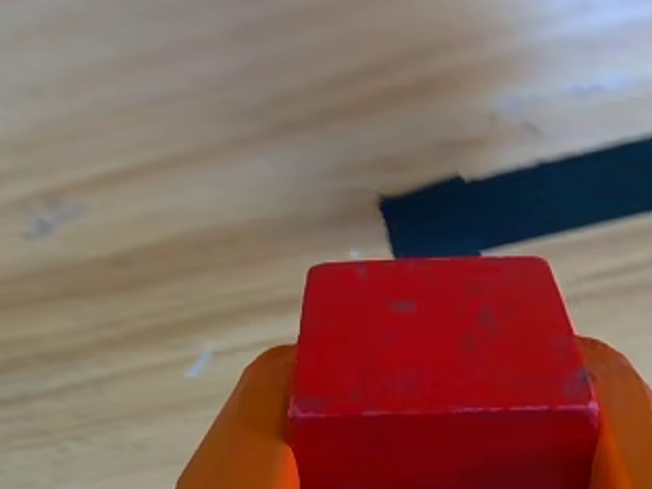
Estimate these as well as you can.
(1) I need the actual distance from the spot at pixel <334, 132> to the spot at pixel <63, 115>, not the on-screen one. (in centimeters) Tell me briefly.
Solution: Around 5.9 centimetres, point to point.
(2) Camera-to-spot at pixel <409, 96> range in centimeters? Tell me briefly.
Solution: It's about 17.9 centimetres away.
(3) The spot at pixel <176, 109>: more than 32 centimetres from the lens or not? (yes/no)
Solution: no
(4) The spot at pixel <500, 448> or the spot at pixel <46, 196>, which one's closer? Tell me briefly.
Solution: Closer: the spot at pixel <500, 448>
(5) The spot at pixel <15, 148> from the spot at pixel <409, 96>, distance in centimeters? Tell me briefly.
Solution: Estimated: 8.9 centimetres.
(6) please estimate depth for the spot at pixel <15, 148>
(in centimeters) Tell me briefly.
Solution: I'd estimate 19.2 centimetres.
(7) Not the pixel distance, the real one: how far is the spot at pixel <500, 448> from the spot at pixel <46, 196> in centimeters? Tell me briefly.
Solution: Looks like 13.2 centimetres.
